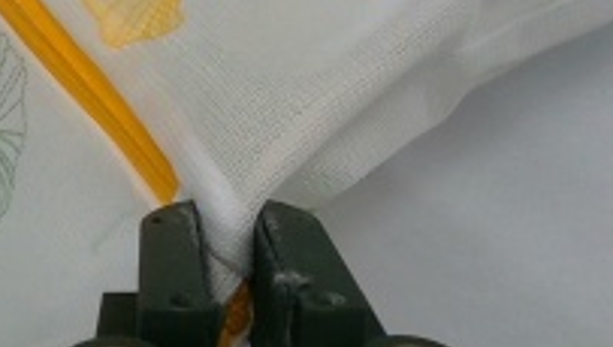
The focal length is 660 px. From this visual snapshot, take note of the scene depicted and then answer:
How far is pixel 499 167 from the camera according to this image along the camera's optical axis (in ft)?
0.557

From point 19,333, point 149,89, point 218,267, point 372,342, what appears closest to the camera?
point 372,342

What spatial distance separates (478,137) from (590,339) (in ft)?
0.175

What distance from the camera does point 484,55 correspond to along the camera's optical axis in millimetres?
160

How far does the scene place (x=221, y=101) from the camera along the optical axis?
122 millimetres

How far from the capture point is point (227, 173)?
0.360 ft

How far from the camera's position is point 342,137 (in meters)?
0.132

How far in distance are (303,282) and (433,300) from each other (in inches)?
3.22

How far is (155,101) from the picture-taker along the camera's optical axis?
0.126 metres

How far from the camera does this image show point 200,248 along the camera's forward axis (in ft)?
0.310

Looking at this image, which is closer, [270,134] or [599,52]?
[270,134]

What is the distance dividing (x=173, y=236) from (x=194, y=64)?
4.8cm

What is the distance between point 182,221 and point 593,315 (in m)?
0.101

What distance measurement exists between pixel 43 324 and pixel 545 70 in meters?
0.142

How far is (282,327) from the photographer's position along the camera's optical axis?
79 millimetres

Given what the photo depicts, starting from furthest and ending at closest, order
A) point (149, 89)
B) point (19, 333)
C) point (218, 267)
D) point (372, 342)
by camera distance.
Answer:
point (19, 333) → point (149, 89) → point (218, 267) → point (372, 342)

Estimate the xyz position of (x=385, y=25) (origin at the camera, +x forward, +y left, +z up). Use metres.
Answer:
(0.127, -0.013, 0.027)

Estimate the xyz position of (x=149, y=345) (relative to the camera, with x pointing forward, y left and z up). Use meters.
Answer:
(0.072, 0.018, -0.020)

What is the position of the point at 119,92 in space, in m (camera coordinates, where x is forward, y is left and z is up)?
(0.138, 0.040, 0.018)

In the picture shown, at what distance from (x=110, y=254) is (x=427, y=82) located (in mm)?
84

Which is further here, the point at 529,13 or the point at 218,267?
the point at 529,13

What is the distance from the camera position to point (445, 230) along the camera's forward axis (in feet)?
0.535

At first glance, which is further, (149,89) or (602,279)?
(602,279)
